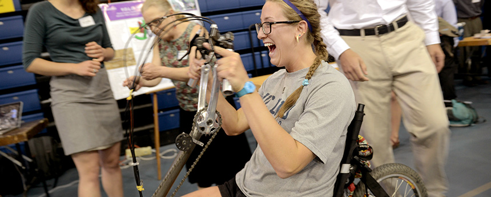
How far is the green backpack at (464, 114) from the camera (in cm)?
359.6
